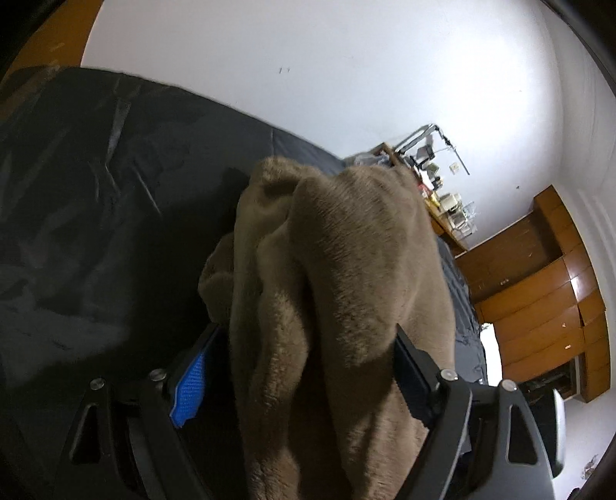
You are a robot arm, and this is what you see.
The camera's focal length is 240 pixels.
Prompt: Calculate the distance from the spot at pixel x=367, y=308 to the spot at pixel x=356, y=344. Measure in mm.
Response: About 16 mm apart.

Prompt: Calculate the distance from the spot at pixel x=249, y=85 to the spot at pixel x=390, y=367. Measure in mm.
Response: About 1425 mm apart.

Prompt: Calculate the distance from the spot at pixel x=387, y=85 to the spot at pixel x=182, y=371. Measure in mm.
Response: About 1619 mm apart.

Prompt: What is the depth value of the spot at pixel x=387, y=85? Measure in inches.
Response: It's about 43.5 in away.

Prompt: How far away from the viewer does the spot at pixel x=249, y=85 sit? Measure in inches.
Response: About 40.5 in from the camera.

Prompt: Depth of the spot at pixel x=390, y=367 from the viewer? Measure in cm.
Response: 9.1 cm.

